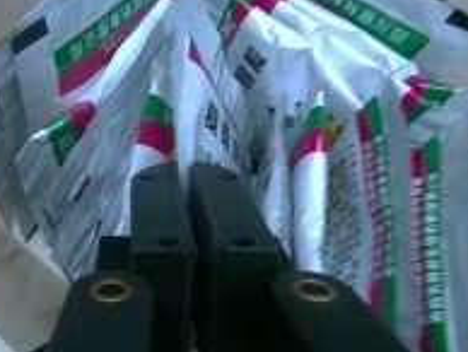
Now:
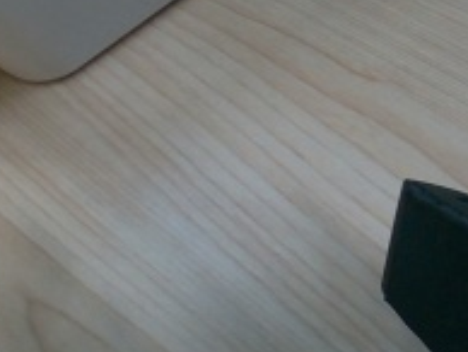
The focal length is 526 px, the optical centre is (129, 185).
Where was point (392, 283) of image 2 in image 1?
on the gripper
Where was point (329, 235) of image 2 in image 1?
out of view
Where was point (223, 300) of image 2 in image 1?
out of view
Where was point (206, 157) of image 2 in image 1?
out of view
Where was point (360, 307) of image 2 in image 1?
out of view
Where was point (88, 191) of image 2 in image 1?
out of view
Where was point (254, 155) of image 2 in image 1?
out of view
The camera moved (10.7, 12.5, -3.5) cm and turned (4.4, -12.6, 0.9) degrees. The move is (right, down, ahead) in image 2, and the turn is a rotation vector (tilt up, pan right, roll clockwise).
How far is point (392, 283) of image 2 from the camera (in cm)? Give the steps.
In image 1: it moves with the camera, so can't triangulate
Depth: about 9.5 cm
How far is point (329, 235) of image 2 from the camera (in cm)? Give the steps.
In image 1: out of view, so can't triangulate
Depth: about 14.0 cm
